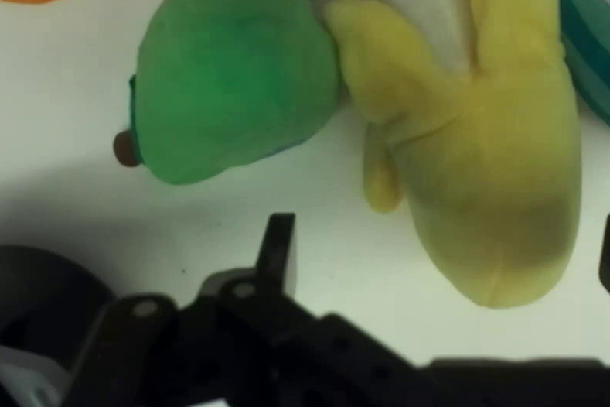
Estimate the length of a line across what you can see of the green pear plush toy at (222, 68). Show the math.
Physical size ≈ 6.6 cm
Edge pixels: (131, 106), (322, 27)
Size in the image = √((322 - 131)² + (106 - 27)²) = 207 px
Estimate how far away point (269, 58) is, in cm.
16.1
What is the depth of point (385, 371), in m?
0.086
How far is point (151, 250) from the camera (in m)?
0.238
